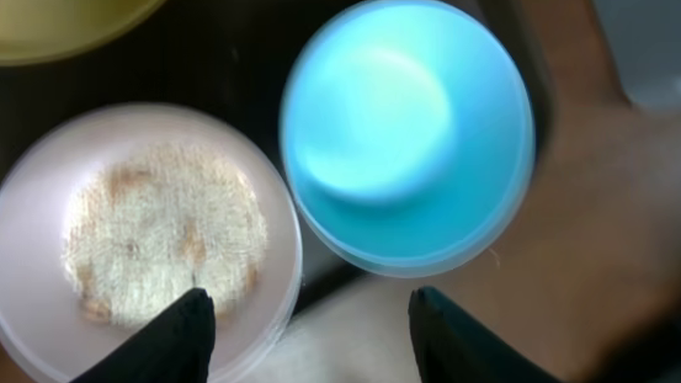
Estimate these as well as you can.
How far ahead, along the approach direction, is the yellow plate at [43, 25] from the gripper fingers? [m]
0.118
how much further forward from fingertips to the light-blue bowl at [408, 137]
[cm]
13.4
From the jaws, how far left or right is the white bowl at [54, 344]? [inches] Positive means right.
-4.2
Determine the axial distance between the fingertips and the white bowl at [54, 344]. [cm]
4.6
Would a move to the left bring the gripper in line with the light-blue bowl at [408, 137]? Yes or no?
No.
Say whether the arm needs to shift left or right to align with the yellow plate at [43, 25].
left
